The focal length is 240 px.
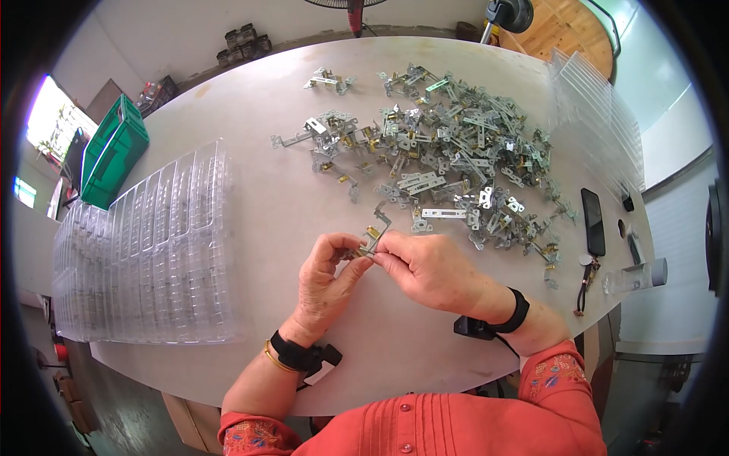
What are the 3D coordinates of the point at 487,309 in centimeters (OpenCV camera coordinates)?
(13.6, 8.4, 23.4)

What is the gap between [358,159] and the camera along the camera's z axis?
15.82 inches

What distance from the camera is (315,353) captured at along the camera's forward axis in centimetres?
29.8

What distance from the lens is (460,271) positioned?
241mm

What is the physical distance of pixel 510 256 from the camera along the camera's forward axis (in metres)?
0.365

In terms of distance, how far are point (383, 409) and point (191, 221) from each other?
1.361 ft

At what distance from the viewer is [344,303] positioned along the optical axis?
0.288 meters

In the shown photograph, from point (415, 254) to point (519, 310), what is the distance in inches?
6.31

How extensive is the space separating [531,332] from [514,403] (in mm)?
99

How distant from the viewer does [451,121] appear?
0.356 metres

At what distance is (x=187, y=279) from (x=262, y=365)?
0.193m

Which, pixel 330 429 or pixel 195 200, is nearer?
pixel 330 429

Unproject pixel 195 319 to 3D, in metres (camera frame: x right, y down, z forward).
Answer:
(-0.276, 0.131, 0.281)

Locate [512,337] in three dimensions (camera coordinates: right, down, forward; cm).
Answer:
(20.5, 14.4, 26.5)

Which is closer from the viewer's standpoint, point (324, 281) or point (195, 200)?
point (324, 281)

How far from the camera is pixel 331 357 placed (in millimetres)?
300

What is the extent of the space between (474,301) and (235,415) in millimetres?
362

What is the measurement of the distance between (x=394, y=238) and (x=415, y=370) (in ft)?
0.745

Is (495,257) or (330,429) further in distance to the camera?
(495,257)

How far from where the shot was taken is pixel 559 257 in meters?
0.336

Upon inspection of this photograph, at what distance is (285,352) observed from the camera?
27.1 cm
